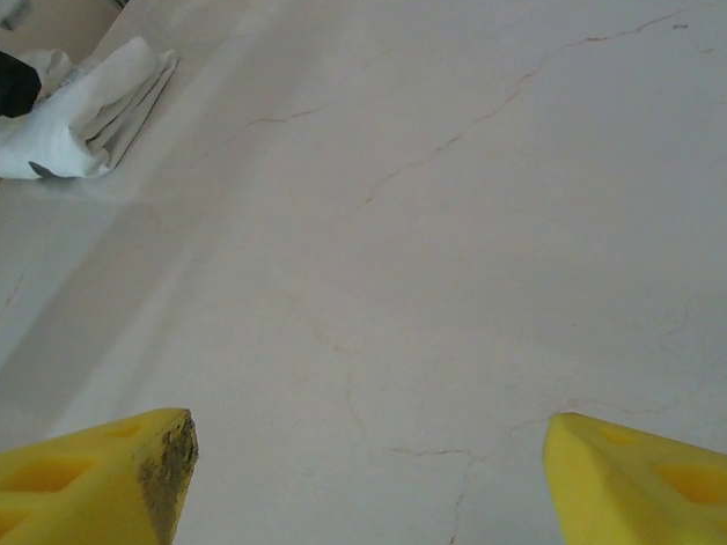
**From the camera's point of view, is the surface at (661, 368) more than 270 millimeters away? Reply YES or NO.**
NO

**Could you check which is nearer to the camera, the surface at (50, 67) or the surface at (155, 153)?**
the surface at (155, 153)

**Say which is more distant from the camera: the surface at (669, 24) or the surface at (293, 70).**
the surface at (293, 70)

